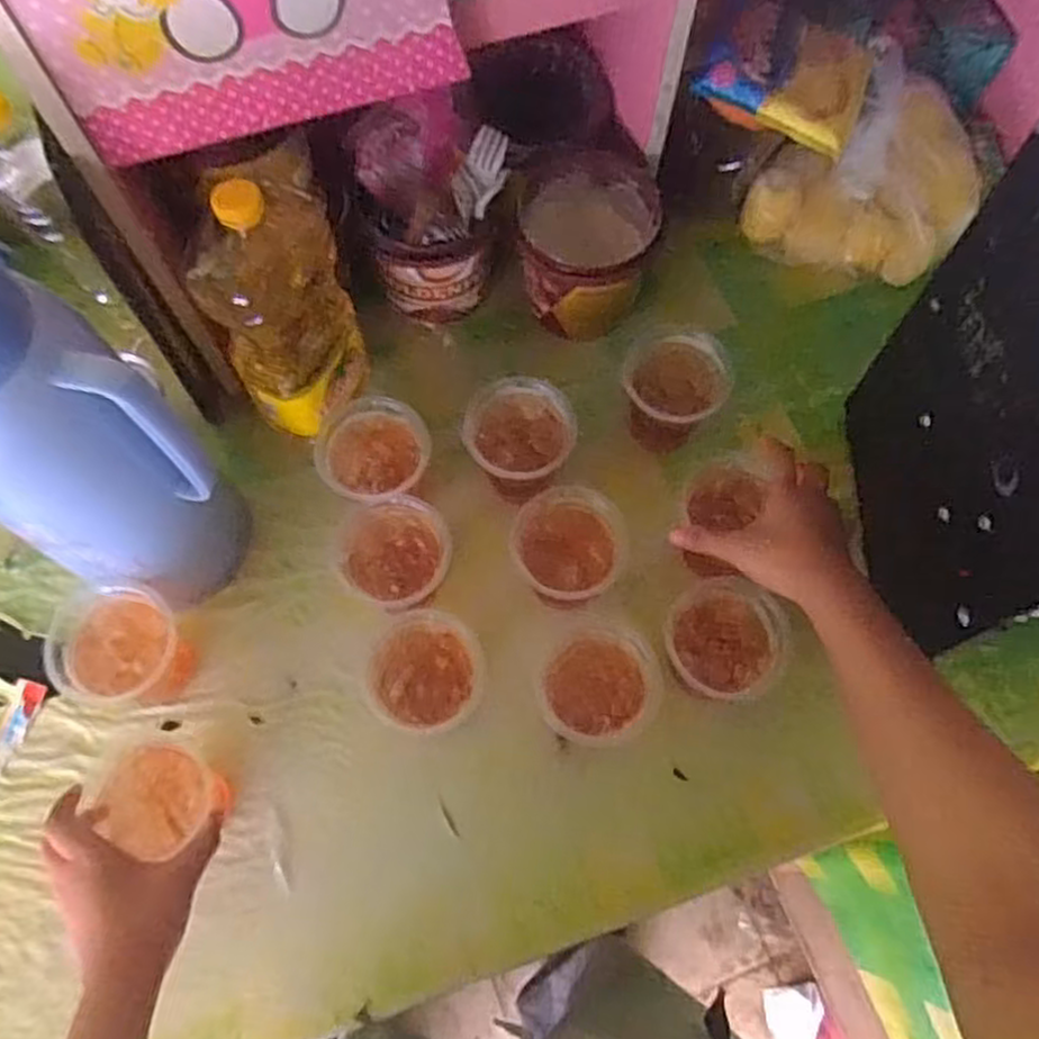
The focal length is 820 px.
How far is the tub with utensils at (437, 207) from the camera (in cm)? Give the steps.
Edge pixels: (431, 91), (429, 324)
Real size: about 20.8 cm
Apparent size = sqrt((431 - 429)^2 + (324 - 91)^2) = 233 px
Depth = focal length * real size / apparent size = 820 * 20.8 / 233 = 73.2 cm
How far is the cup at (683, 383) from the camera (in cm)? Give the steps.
Edge pixels: (670, 329), (670, 452)
Real size: about 10.7 cm
Apparent size = 452 - 329 = 123 px
Depth = focal length * real size / apparent size = 820 * 10.7 / 123 = 71.3 cm
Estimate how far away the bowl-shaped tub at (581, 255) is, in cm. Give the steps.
Edge pixels: (589, 148), (589, 339)
Real size: about 17.8 cm
Apparent size = 339 - 148 = 191 px
Depth = focal length * real size / apparent size = 820 * 17.8 / 191 = 76.4 cm
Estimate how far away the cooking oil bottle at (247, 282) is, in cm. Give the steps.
Edge pixels: (217, 182), (341, 402)
Real size: about 20.0 cm
Apparent size = sqrt((341 - 217)^2 + (402 - 182)^2) = 253 px
Depth = focal length * real size / apparent size = 820 * 20.0 / 253 = 64.8 cm
